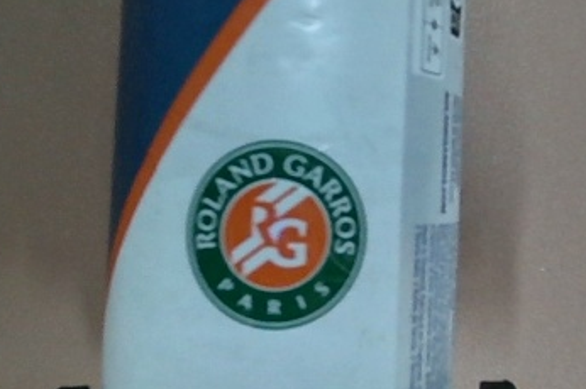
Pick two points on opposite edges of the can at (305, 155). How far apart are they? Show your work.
Real span ≈ 6.5 cm
Opposite edges: (115, 149), (459, 161)
Span in pixels = sqrt((459 - 115)^2 + (161 - 149)^2) = 344 px
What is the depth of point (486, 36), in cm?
19.7
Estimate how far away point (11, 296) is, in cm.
17.9
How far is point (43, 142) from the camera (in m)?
0.186
